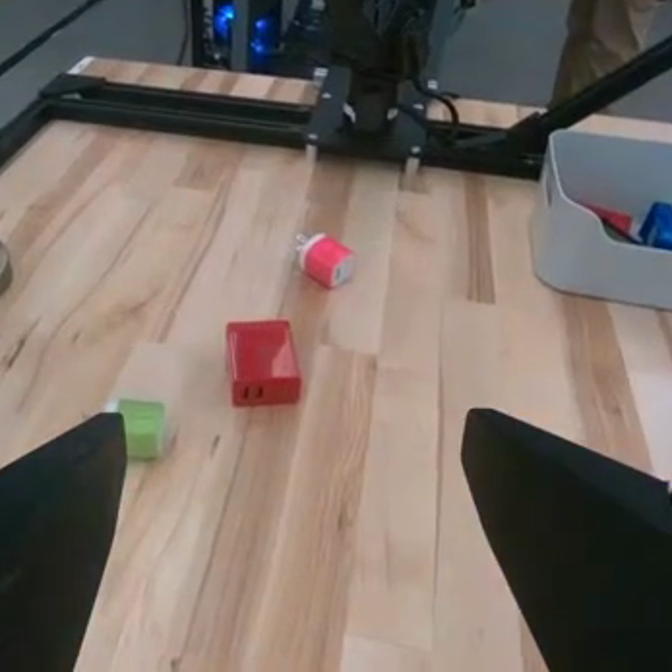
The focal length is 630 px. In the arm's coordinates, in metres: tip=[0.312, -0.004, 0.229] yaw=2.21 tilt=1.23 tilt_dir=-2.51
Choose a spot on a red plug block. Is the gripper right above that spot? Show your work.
Red plug block: pixel (266, 378)
Where the gripper would land: below the picture
Gap right in the picture ≈ 0.008 m
Gap up in the picture ≈ 0.230 m
Picture right, in the arm's axes = (cos(yaw), sin(yaw)) = (cos(2.21), sin(2.21)) = (-0.597, 0.803)
Picture up, in the arm's axes = (-sin(yaw), cos(yaw)) = (-0.803, -0.597)
Move = gap right * picture right + gap up * picture up = 0.008 * (-0.597, 0.803) + 0.230 * (-0.803, -0.597) = (-0.189, -0.131) m
New position = tip + move = (0.312, -0.004) + (-0.189, -0.131) = (0.123, -0.135) m
Distance to move = sqrt((-0.189)^2 + (-0.131)^2) = 0.230 m
Lined up (within 0.02 m)? 0.230 >= 0.02, so no
